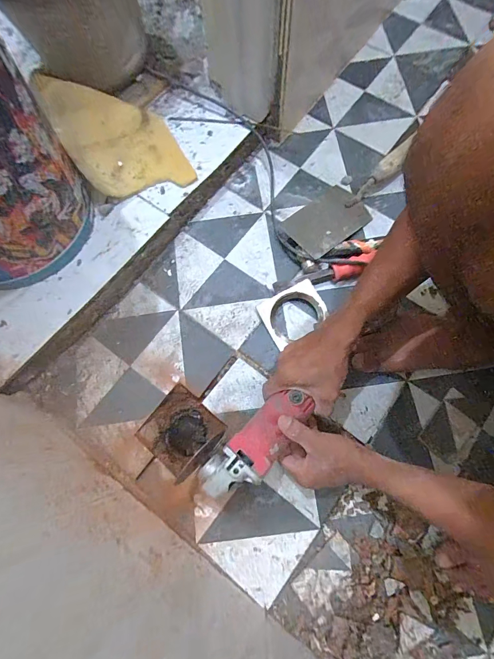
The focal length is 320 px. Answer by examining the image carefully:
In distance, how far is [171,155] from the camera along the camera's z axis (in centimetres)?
56.2

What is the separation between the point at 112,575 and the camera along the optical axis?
278 millimetres

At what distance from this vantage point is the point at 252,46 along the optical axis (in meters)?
0.638

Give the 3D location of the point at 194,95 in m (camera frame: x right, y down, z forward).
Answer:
(-0.103, -0.458, 0.638)

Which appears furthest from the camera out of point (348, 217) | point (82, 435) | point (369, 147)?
point (369, 147)

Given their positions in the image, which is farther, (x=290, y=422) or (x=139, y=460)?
(x=139, y=460)

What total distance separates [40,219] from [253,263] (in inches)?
13.00

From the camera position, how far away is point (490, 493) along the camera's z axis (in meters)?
0.314

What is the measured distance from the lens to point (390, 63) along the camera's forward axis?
72.8 cm

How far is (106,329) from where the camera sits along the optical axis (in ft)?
1.811

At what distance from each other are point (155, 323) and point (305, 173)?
419 millimetres

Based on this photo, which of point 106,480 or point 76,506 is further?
point 106,480

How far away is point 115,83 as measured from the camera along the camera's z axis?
64.4cm

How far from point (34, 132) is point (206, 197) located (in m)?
0.291

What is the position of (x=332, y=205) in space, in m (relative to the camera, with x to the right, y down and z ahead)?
(0.161, -0.232, 0.605)

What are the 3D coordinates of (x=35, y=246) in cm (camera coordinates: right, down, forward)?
(-30.1, -11.7, 46.0)

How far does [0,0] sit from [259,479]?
0.748 meters

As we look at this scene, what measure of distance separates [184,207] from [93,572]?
1.735ft

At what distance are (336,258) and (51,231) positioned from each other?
44.2cm

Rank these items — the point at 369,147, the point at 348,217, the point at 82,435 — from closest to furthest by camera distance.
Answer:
the point at 82,435
the point at 348,217
the point at 369,147

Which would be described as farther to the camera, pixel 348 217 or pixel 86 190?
pixel 348 217

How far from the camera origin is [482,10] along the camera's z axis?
0.750m

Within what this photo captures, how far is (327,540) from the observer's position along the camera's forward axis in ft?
1.441
